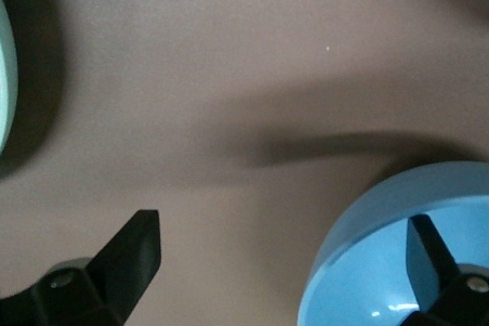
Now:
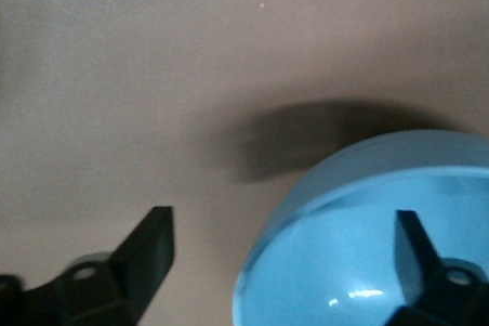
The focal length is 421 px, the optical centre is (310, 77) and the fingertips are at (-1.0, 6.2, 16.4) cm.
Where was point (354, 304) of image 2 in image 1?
[393, 317]
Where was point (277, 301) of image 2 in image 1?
[326, 312]
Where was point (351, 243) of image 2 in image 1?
[386, 259]
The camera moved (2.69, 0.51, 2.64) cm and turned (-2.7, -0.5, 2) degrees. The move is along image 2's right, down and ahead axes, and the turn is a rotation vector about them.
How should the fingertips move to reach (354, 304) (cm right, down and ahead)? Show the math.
Same point in image 1: (393, 317)
Lens distortion: small
Corrected for the turn = (393, 317) rotated by (2.7, 0.5, -2) degrees = (402, 289)
Parallax in x = 402 - 354 = 48 px
Pixels from centre = 402 - 310 = 92 px
Depth = (focal length * move right - pixels from centre * move ahead) / parallax = (421 * 2.69 - 92 * 2.64) / 48 = (1132.49 - 242.88) / 48 = 889.61 / 48 = 18.5 cm
Right of the camera = (x - centre x) * depth / focal length = (354 - 310) * 18.5 / 421 = 1.9 cm
Down from the camera = (y - centre y) * depth / focal length = (304 - 77) * 18.5 / 421 = 10.0 cm
Offset = (right, down, depth) - fingertips = (1.9, 10.0, 18.5) - (-1.0, 6.2, 16.4) = (2.9, 3.8, 2.1) cm
If I closed now, would that point be between the fingertips? no
